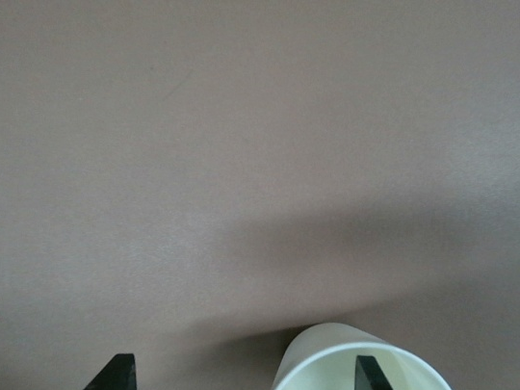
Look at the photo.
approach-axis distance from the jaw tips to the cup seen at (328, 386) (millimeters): 48
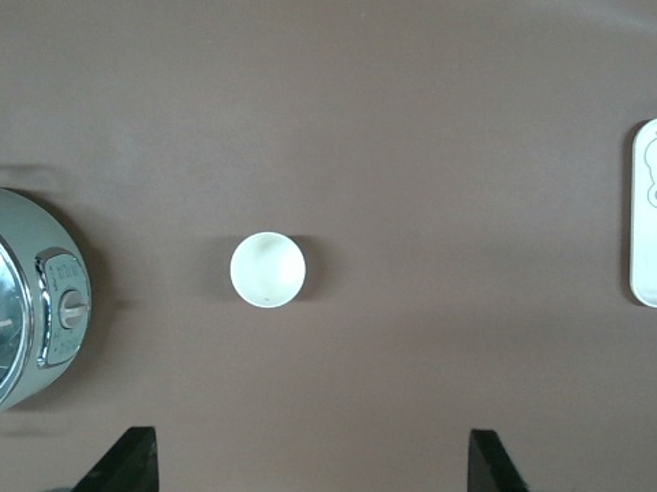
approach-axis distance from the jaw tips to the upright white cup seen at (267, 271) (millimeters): 385
